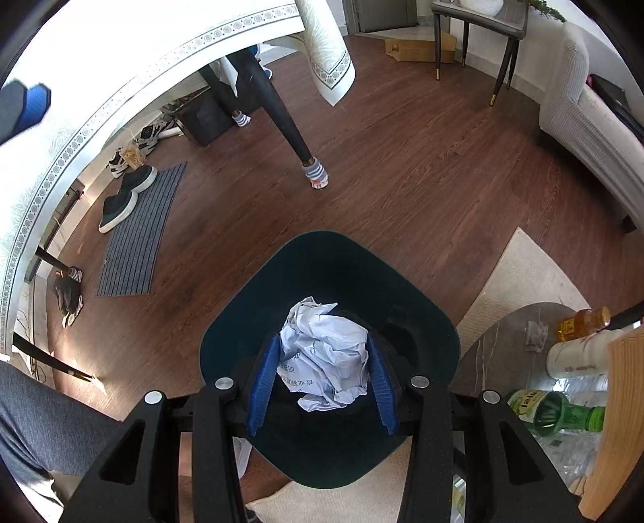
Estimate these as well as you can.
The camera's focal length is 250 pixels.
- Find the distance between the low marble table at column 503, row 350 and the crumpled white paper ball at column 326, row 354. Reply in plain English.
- Best guess: 0.366 m.
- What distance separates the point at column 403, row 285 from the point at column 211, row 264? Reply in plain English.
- My estimate is 0.542 m.
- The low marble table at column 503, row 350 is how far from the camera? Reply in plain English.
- About 0.305 m from the camera.
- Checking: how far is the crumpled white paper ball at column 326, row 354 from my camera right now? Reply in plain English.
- Somewhere near 0.106 m.
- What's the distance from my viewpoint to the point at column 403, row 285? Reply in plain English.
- 0.233 m or so.
